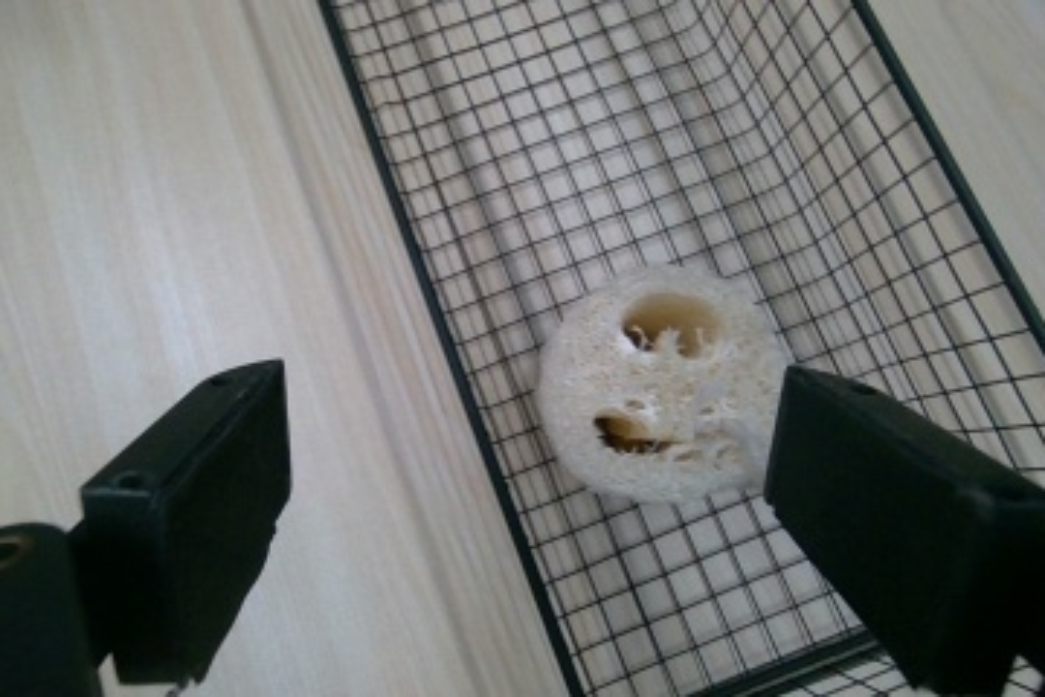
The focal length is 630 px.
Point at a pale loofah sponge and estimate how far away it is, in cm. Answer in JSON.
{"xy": [660, 355], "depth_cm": 15.9}
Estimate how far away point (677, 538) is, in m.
0.226
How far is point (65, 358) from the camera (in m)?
0.245
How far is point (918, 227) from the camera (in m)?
0.245
